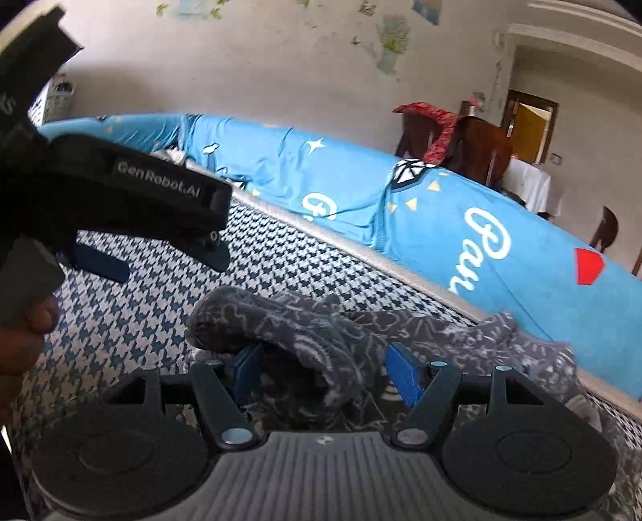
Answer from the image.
Which has more distance from the camera: pixel (337, 57) or pixel (494, 93)? pixel (494, 93)
Which has more distance from the camera: pixel (386, 336) or pixel (413, 154)? pixel (413, 154)
Which has more distance from the camera: pixel (461, 149) or pixel (110, 89)? pixel (461, 149)
